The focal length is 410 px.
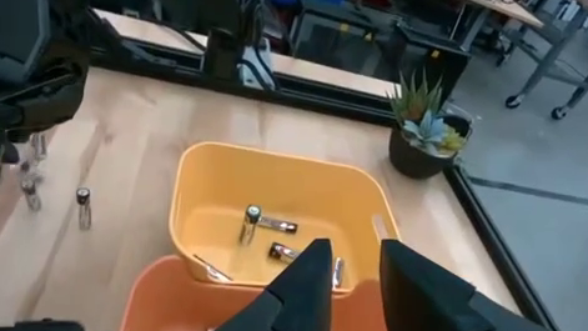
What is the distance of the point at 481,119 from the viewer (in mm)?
2937

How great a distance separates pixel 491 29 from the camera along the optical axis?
3.855 metres

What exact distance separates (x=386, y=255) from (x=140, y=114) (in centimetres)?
48.3

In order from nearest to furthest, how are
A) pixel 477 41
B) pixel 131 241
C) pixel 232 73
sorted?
pixel 131 241
pixel 232 73
pixel 477 41

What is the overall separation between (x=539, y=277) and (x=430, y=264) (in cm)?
206.4

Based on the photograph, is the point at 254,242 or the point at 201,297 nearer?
the point at 201,297

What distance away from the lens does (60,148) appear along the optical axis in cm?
43.6

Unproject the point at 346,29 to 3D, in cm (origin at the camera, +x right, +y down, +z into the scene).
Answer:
(29.1, -74.4, 223.5)

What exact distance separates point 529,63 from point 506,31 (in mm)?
692

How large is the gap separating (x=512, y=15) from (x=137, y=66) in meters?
2.846

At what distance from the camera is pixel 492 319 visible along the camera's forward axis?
0.061 meters

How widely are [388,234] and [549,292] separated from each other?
177.0 centimetres

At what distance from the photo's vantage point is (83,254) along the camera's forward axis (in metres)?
0.350

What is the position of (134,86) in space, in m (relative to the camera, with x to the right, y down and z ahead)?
(-0.214, -0.105, 0.561)

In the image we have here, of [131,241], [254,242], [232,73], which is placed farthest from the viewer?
[232,73]

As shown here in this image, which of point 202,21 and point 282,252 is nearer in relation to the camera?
point 282,252

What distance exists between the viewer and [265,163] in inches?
16.14

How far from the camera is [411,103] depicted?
1.821 ft

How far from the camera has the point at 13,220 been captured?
35.5cm

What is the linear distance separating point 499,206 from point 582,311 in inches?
24.86

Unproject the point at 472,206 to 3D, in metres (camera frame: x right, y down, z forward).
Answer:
(0.254, 0.059, 0.558)

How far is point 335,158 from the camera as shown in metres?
0.572

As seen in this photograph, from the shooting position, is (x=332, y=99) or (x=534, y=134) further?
(x=534, y=134)
